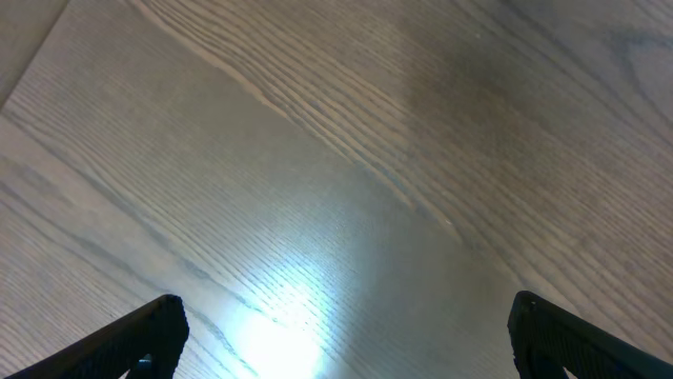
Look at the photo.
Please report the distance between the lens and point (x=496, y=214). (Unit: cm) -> Approx. 35.0 centimeters
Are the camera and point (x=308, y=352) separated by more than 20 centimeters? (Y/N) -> Y
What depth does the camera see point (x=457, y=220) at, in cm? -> Approx. 35.3 centimeters
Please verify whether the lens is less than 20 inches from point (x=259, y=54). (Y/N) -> Y
